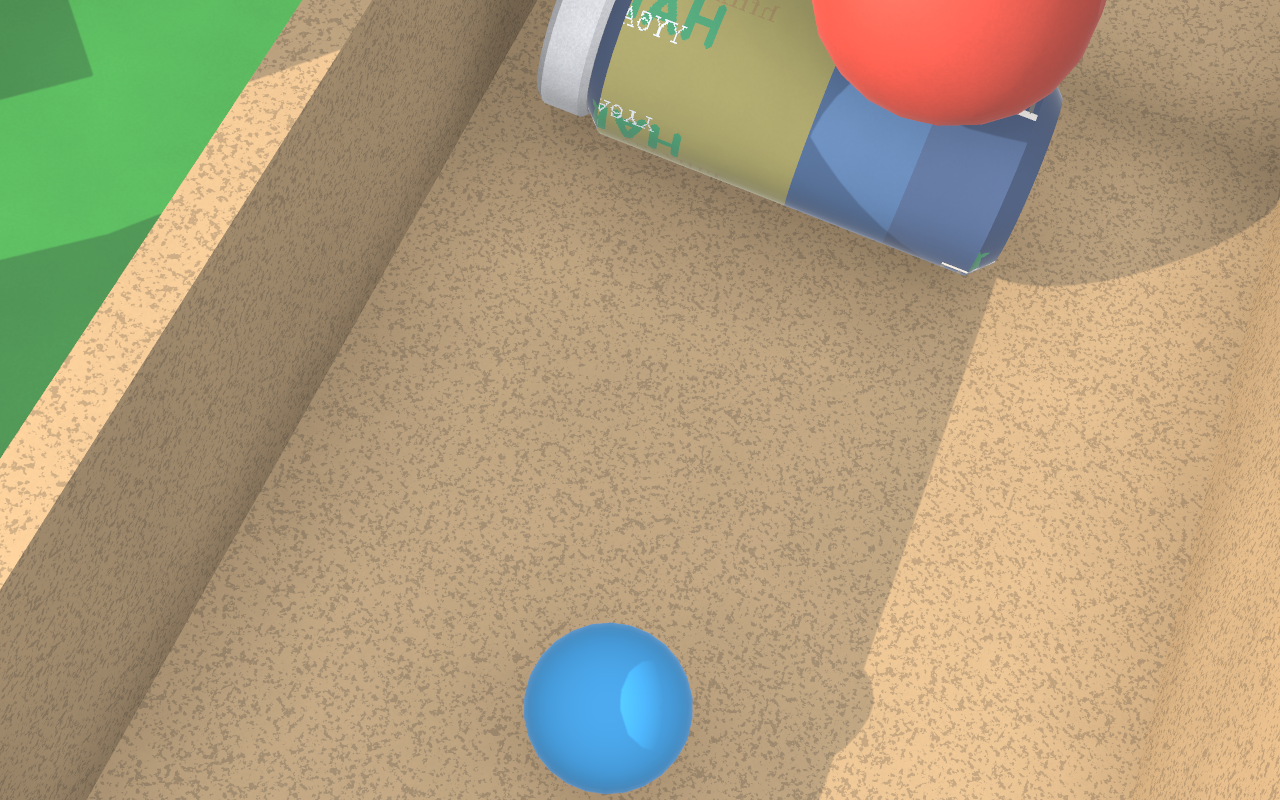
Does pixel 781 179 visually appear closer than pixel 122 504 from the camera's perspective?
No

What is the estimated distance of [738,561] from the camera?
1.508 ft

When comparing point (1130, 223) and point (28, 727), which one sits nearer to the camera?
point (28, 727)

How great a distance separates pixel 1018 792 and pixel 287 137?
23.8 cm

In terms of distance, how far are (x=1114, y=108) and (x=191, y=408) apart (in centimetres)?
31.4

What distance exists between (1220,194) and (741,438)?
0.178m

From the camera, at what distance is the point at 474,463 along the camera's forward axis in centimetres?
46.4

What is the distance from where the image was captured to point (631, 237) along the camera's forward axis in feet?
1.656

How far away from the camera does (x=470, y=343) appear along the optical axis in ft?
1.579

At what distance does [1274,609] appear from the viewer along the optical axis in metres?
0.390

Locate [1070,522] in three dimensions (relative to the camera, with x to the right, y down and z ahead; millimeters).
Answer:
(117, 33, 478)

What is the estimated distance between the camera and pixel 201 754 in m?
0.418

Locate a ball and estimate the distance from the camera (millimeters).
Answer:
[608,708], 396 millimeters

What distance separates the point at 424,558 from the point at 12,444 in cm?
14.3

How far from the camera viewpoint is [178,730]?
420 mm

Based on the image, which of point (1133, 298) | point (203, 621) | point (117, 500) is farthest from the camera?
point (1133, 298)

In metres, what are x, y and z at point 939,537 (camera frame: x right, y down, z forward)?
(0.080, 0.037, 0.470)

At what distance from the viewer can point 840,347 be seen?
49.5 centimetres
